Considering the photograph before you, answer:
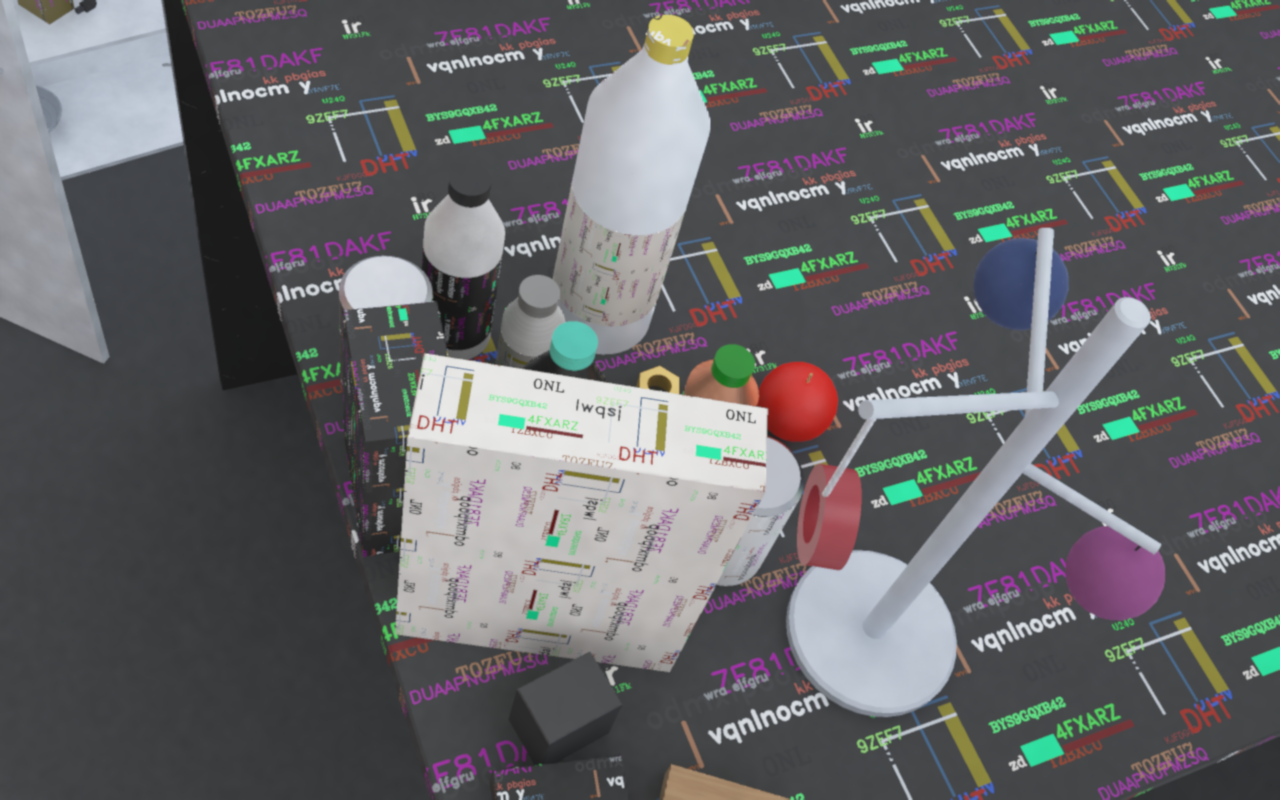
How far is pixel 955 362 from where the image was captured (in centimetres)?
116.4

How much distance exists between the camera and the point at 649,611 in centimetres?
87.5

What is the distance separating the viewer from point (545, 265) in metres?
1.141

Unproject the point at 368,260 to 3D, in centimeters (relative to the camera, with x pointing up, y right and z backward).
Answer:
(10.1, -19.6, -95.8)

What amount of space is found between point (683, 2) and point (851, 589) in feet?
2.176

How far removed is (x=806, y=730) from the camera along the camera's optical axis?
95.4 centimetres

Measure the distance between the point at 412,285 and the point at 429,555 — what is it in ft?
0.724

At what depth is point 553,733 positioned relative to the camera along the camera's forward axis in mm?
857

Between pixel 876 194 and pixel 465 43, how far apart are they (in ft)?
1.372

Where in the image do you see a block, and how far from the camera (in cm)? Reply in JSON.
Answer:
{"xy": [564, 710], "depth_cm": 86.7}

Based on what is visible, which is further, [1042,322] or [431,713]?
[431,713]

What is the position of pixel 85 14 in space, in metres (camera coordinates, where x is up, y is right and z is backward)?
(0.570, -0.819, -1.958)

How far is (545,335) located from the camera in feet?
3.232

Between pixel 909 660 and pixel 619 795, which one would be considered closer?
pixel 619 795

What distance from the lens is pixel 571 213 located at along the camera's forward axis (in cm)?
99.8

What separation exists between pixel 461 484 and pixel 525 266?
1.369 feet

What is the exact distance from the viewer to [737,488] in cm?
73.3

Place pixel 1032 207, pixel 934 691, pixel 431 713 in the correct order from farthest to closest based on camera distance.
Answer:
1. pixel 1032 207
2. pixel 934 691
3. pixel 431 713
